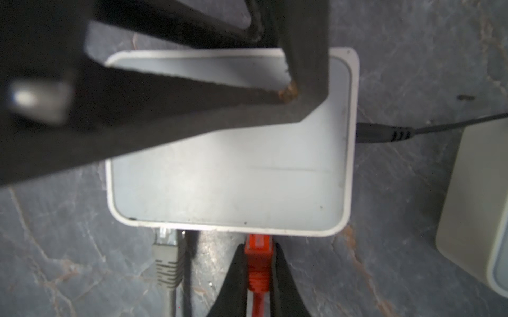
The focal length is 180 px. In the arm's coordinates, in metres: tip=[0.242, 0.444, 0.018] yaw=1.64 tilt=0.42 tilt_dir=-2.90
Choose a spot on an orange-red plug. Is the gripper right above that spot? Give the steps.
Orange-red plug: at (258, 263)
Going straight down, the gripper lands at: (255, 248)
Gap right in the image ≈ 0.002 m
Gap up in the image ≈ 0.004 m
Image right, in the arm's axes = (cos(yaw), sin(yaw)) = (cos(1.64), sin(1.64)) = (-0.069, 0.998)
Image up, in the arm's axes = (-sin(yaw), cos(yaw)) = (-0.998, -0.069)
Move = gap right × image right + gap up × image up = 0.002 × (-0.069, 0.998) + 0.004 × (-0.998, -0.069) = (-0.004, 0.002) m
Goal = tip + move = (0.242, 0.444) + (-0.004, 0.002) = (0.238, 0.446) m
Distance to move = √((-0.004)² + 0.002²) = 0.004 m
Lined up (within 0.02 m)? 0.004 < 0.02, so yes
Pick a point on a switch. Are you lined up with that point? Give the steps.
Switch: at (233, 178)
Going straight down, the gripper lands at: (255, 248)
Gap right in the image ≈ -0.008 m
Gap up in the image ≈ 0.042 m
Image right, in the arm's axes = (cos(yaw), sin(yaw)) = (cos(1.64), sin(1.64)) = (-0.069, 0.998)
Image up, in the arm's axes = (-sin(yaw), cos(yaw)) = (-0.998, -0.069)
Move = gap right × image right + gap up × image up = -0.008 × (-0.069, 0.998) + 0.042 × (-0.998, -0.069) = (-0.041, -0.011) m
Goal = tip + move = (0.242, 0.444) + (-0.041, -0.011) = (0.201, 0.433) m
Distance to move = √((-0.041)² + (-0.011)²) = 0.042 m
Lined up (within 0.02 m)? 0.042 ≥ 0.02, so no
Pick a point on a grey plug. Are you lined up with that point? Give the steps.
Grey plug: at (164, 257)
Going straight down, the gripper lands at: (255, 248)
Gap right in the image ≈ -0.047 m
Gap up in the image ≈ -0.002 m
Image right, in the arm's axes = (cos(yaw), sin(yaw)) = (cos(1.64), sin(1.64)) = (-0.069, 0.998)
Image up, in the arm's axes = (-sin(yaw), cos(yaw)) = (-0.998, -0.069)
Move = gap right × image right + gap up × image up = -0.047 × (-0.069, 0.998) + (-0.002) × (-0.998, -0.069) = (0.005, -0.047) m
Goal = tip + move = (0.242, 0.444) + (0.005, -0.047) = (0.247, 0.397) m
Distance to move = √(0.005² + (-0.047)²) = 0.047 m
Lined up (within 0.02 m)? 0.047 ≥ 0.02, so no
